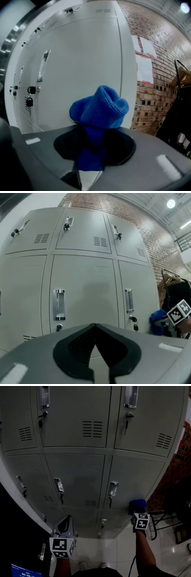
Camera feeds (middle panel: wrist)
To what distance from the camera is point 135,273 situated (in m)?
0.35

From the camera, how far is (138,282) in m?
0.34

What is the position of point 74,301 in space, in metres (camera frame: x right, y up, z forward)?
(-0.075, -0.045, 0.248)

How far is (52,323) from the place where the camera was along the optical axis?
0.697ft

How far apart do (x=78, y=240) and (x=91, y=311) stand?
1.065 feet

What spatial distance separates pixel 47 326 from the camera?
0.672ft

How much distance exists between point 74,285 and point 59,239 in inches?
9.37

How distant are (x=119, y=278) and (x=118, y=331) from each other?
267 mm

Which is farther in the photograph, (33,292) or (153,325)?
(153,325)

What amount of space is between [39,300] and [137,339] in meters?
0.29

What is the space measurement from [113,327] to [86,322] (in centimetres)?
17.4

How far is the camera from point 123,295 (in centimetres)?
30.3

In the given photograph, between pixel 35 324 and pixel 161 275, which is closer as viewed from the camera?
pixel 35 324

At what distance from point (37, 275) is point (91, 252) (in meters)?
0.25

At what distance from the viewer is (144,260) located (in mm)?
402

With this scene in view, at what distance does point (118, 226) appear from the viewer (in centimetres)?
41.4

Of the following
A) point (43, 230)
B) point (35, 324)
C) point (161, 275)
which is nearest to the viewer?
point (35, 324)

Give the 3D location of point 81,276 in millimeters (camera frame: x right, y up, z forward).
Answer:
(-54, 45, 272)

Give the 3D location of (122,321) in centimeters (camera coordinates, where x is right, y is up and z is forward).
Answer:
(11.4, -14.1, 27.8)

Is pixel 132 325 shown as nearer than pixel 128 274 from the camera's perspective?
Yes

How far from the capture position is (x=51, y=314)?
21.9cm

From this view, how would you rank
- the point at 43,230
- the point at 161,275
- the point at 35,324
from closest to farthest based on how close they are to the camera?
the point at 35,324 < the point at 43,230 < the point at 161,275

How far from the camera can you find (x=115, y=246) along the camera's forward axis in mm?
354
